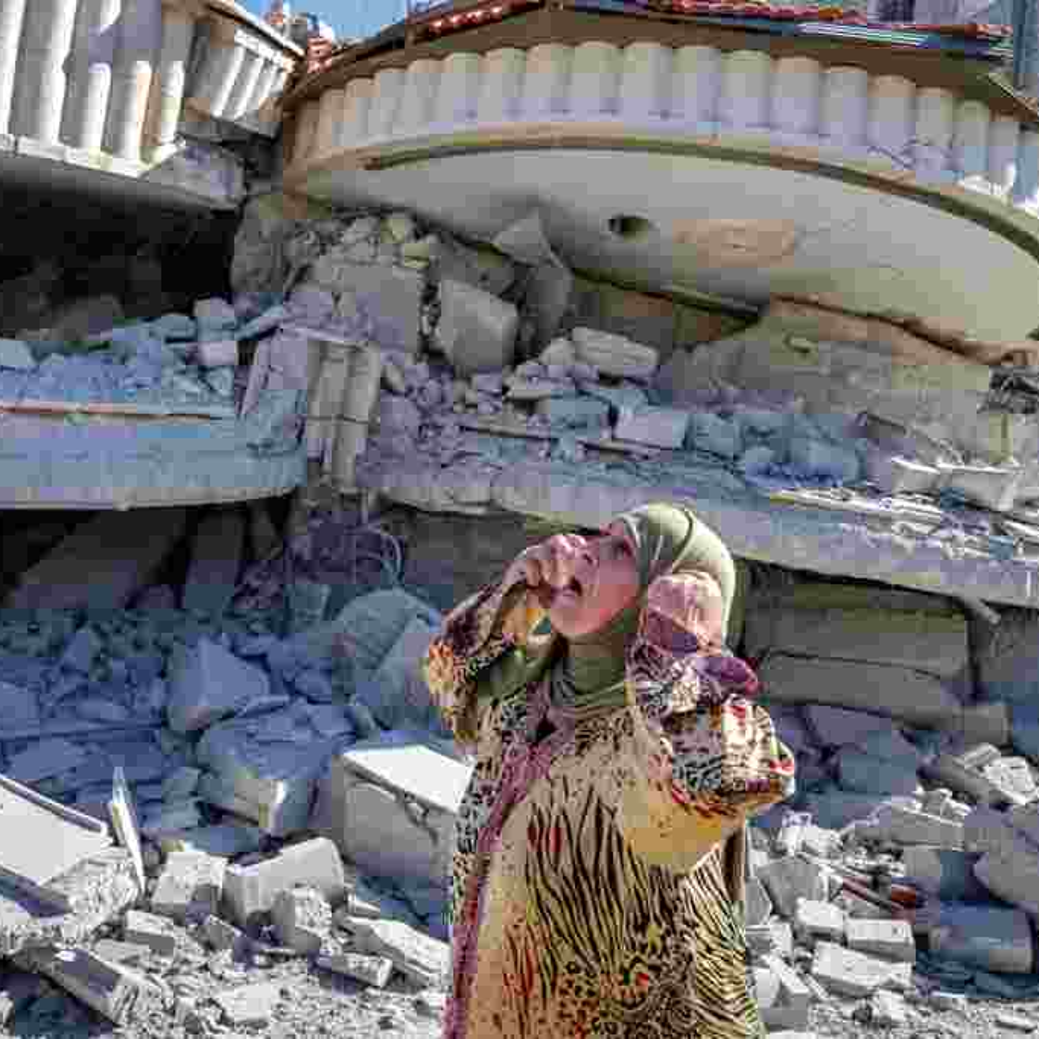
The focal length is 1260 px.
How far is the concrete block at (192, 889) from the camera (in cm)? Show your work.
Edges: (197, 850), (177, 919)
Physical size: about 29.9 cm
Size in the image = sqrt((197 - 177)^2 + (919 - 850)^2) = 72 px
Distance = focal length * physical size / size in the image = 1260 * 29.9 / 72 = 523.2 cm
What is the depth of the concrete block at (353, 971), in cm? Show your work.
Edges: (313, 960), (392, 973)
Physical size: about 31.7 cm
Size in the image = sqrt((392 - 313)^2 + (973 - 960)^2) = 80 px
Distance = focal length * physical size / size in the image = 1260 * 31.7 / 80 = 499.3 cm
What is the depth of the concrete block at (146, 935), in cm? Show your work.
Edges: (121, 925), (179, 943)
Physical size: about 23.9 cm
Size in the image = sqrt((179 - 121)^2 + (943 - 925)^2) = 61 px
Distance = focal length * physical size / size in the image = 1260 * 23.9 / 61 = 493.7 cm
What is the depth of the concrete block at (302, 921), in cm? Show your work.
Edges: (303, 886), (303, 956)
Physical size: about 28.4 cm
Size in the image = 956 - 886 = 70 px
Distance = focal length * physical size / size in the image = 1260 * 28.4 / 70 = 511.2 cm
